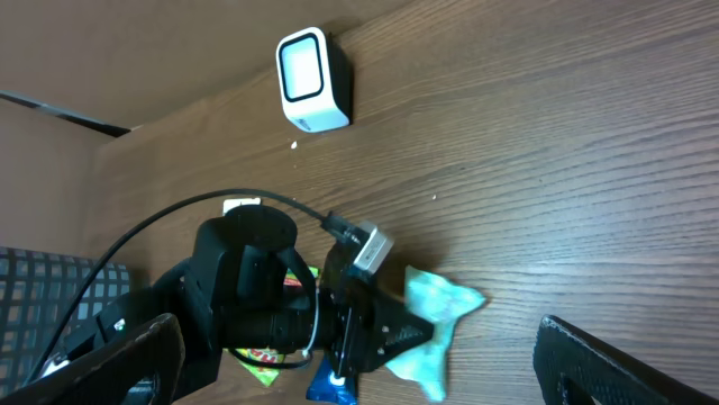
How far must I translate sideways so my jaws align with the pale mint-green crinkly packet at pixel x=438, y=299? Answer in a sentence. With respect to the gripper tips, the lateral displacement of the pale mint-green crinkly packet at pixel x=438, y=299 is 8.9 cm to the right.
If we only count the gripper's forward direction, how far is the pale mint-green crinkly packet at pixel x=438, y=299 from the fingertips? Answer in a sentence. Measured along the approach axis, the fingertips are short of the pale mint-green crinkly packet at pixel x=438, y=299 by 24.7 cm.
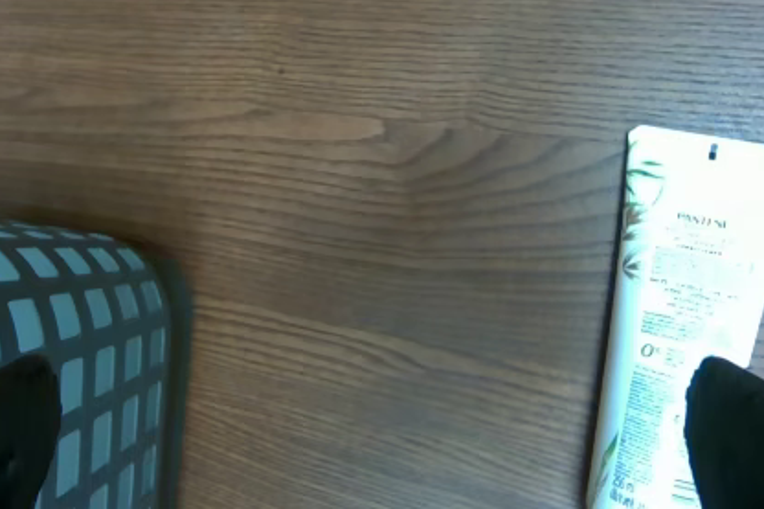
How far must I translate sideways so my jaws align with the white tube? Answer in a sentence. With respect to the gripper tips, the lateral displacement of the white tube is 16.6 cm to the right.
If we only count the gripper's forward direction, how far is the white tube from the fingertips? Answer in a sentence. Measured along the approach axis, the fingertips are short of the white tube by 17.9 cm.
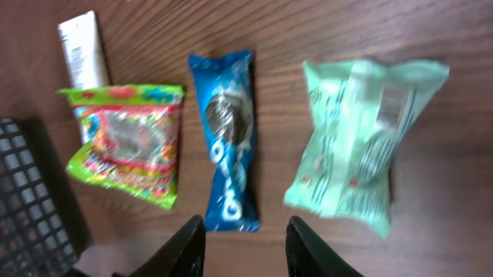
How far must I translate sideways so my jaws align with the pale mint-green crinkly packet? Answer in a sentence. With respect to the gripper tips, the lateral displacement of the pale mint-green crinkly packet is 7.7 cm to the right.
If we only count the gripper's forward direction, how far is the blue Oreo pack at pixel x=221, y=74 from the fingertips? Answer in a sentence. Measured along the approach axis, the fingertips are short of the blue Oreo pack by 14.3 cm.
